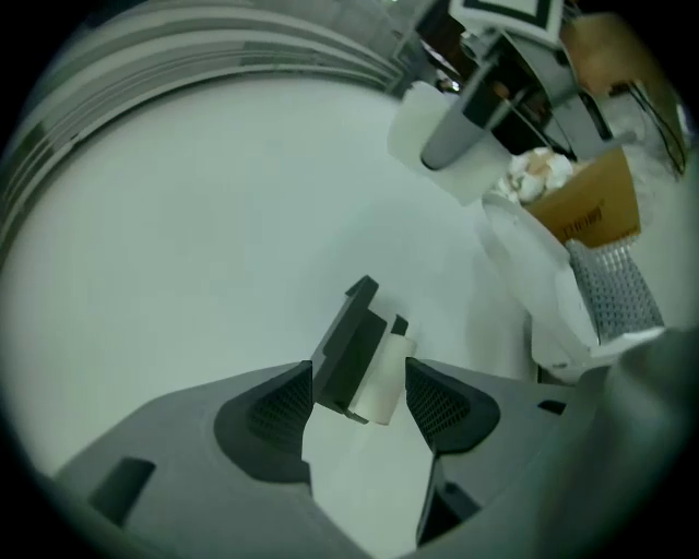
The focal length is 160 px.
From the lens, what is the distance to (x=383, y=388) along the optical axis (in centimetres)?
16.3

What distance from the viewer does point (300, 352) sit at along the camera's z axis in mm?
217

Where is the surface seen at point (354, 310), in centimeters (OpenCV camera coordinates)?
(0.2, 3.4, 17.3)

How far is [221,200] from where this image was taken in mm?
234

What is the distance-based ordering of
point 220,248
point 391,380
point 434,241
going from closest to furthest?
point 391,380 < point 220,248 < point 434,241

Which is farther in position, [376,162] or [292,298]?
[376,162]

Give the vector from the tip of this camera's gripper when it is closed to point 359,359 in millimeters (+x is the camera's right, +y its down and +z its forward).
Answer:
(3, 68, 123)

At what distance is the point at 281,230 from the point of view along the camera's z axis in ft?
0.87

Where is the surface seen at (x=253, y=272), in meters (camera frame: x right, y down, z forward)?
(-0.148, -0.010, 0.225)

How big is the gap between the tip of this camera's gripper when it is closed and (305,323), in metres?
0.15

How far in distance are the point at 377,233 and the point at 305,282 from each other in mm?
192

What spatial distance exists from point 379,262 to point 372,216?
11.8 centimetres

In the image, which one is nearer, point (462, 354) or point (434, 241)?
point (462, 354)

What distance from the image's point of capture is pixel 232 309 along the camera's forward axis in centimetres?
19.8

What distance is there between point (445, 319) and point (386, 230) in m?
0.24

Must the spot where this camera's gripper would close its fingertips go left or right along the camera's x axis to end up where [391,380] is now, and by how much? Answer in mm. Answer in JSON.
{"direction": "right", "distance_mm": 36}

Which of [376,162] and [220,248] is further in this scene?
[376,162]

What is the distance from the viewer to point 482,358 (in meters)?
0.33

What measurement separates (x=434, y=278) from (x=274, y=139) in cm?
54.8

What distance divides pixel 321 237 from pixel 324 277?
7.8 cm

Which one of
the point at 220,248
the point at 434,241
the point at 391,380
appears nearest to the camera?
the point at 391,380

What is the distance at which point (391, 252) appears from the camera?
0.34m

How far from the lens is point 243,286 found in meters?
0.21

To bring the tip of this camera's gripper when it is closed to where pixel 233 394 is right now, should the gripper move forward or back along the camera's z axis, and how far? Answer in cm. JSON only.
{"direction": "back", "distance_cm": 6.6}

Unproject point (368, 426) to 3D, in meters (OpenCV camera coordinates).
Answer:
(0.025, 0.231, 0.206)

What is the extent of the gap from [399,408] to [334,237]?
33.1cm

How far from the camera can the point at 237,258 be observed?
0.726 feet
